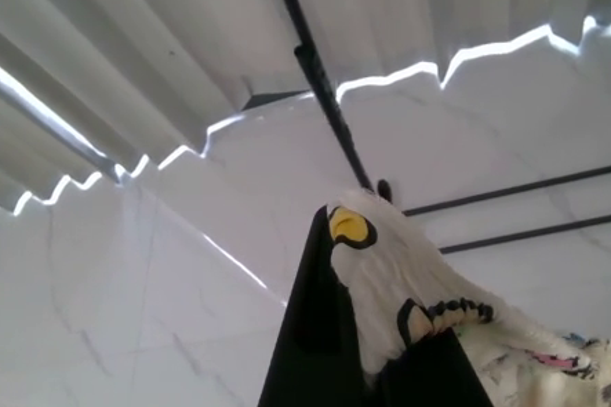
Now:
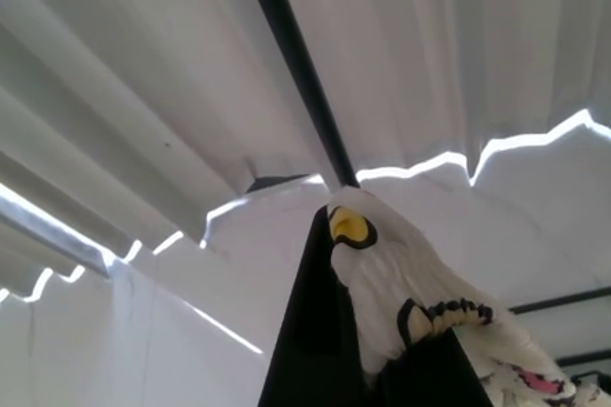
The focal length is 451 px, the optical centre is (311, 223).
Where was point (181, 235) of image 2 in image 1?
[184, 149]
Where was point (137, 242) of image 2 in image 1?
[144, 156]
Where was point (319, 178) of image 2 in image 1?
[310, 95]
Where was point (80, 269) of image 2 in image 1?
[94, 176]
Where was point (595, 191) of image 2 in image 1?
[550, 101]
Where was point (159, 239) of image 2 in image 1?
[164, 154]
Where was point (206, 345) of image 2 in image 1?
[203, 235]
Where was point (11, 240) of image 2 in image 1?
[34, 141]
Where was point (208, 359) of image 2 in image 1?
[205, 246]
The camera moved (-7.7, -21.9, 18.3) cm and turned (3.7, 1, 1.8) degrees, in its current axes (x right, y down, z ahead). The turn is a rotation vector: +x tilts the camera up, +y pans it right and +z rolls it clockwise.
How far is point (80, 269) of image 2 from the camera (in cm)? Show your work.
In image 1: (94, 176)
Lens distortion: small
Corrected for the turn = (94, 176) rotated by (-3.7, -1, -1.8) degrees = (84, 212)
Parallax in y = 212 - 269 = -57 px
Pixels from centre = 212 - 223 = -11 px
Depth = (focal length * move down - pixels from centre * move ahead) / parallax = (451 * (-21.9) - (-11) * 18.3) / (-57) = (-9876.9 - (-201.3)) / (-57) = -9675.6 / (-57) = 169.7 cm
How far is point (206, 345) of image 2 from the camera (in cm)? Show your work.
In image 1: (203, 235)
Lens distortion: small
Corrected for the turn = (203, 235) rotated by (-3.7, -1, -1.8) degrees = (195, 268)
Parallax in y = 268 - 345 = -77 px
Pixels from centre = 268 - 223 = 45 px
Depth = (focal length * move down - pixels from centre * move ahead) / parallax = (451 * (-21.9) - 45 * 18.3) / (-77) = (-9876.9 - 823.5) / (-77) = -10700.4 / (-77) = 139.0 cm
